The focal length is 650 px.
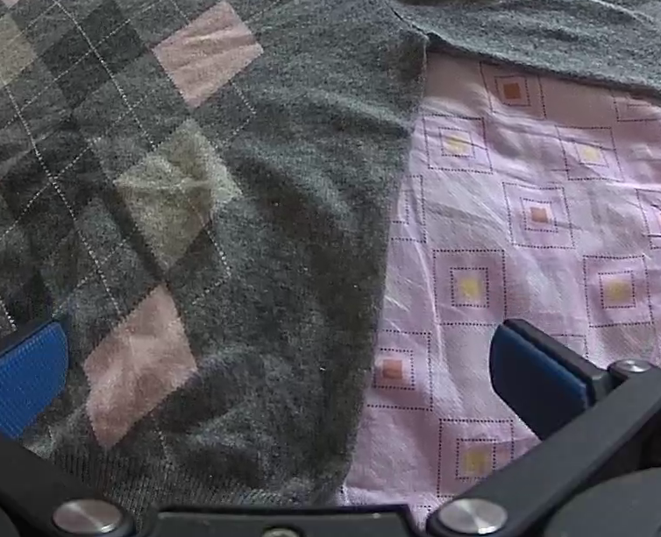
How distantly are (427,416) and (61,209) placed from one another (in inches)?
8.93

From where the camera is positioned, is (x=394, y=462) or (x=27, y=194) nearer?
(x=394, y=462)

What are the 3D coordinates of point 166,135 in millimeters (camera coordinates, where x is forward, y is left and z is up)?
(368, 96, 77)

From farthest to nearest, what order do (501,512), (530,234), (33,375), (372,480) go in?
1. (530,234)
2. (372,480)
3. (33,375)
4. (501,512)

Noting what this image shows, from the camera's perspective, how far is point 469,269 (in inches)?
13.35

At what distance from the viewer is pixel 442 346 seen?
326 mm

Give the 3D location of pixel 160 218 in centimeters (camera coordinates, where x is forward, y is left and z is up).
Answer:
(34.8, 9.2, 2.6)

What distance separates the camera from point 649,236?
343 mm

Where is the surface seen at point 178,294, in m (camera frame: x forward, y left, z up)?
(0.332, 0.078, -0.014)

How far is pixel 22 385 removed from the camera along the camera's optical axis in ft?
0.367

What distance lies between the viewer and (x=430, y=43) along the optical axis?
1.270 ft

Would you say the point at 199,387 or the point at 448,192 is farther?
the point at 448,192

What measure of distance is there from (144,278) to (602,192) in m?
0.260

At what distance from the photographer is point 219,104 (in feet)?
1.235

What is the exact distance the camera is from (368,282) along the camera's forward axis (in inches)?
12.85

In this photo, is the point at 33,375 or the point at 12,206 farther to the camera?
the point at 12,206

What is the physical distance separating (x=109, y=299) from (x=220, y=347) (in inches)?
2.58

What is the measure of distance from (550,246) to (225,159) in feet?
0.611

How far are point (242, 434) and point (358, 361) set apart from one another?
6.6 cm

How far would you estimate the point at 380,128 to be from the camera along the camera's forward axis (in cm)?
36.3

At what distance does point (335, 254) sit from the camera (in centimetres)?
33.5

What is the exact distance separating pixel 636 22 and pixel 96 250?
38.1 cm

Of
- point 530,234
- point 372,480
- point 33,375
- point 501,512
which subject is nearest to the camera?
point 501,512
